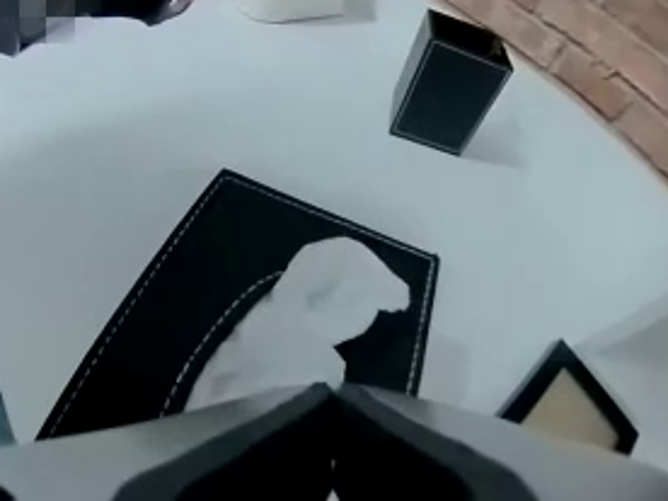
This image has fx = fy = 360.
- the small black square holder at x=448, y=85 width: 0.096 m
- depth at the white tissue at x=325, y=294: 0.144 m
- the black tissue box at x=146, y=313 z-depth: 0.130 m
